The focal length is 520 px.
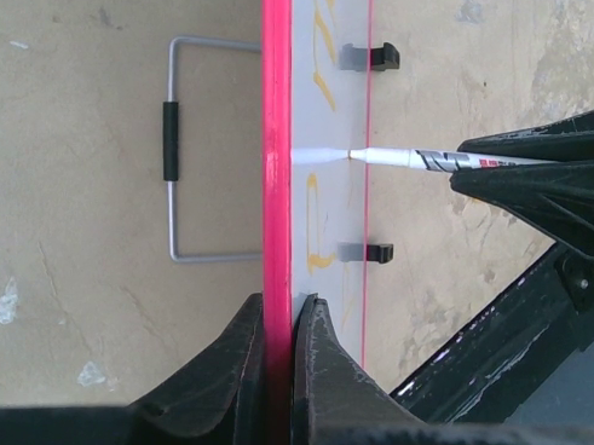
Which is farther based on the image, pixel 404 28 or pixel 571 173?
pixel 404 28

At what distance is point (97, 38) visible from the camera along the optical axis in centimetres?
32.9

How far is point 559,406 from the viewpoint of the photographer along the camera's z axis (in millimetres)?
546

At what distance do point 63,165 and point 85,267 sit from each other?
67 mm

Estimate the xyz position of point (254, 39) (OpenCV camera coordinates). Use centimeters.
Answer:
(-3.0, -13.1, 37.1)

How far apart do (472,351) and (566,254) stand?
0.149 meters

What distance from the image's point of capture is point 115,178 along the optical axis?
0.343 meters

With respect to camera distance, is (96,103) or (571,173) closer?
(571,173)

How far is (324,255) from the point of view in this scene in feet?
0.554

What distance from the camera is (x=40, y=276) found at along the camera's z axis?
33.1 centimetres

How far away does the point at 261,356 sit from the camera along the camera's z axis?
102 mm

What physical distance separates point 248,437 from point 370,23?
1.272 ft

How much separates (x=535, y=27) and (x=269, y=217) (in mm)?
472

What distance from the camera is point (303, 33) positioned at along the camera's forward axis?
0.401ft

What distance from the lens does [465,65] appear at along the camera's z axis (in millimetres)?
450

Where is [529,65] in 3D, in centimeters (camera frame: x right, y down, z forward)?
(22.0, -14.8, 48.2)

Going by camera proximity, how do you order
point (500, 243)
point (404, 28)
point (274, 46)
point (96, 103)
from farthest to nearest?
point (500, 243) → point (404, 28) → point (96, 103) → point (274, 46)
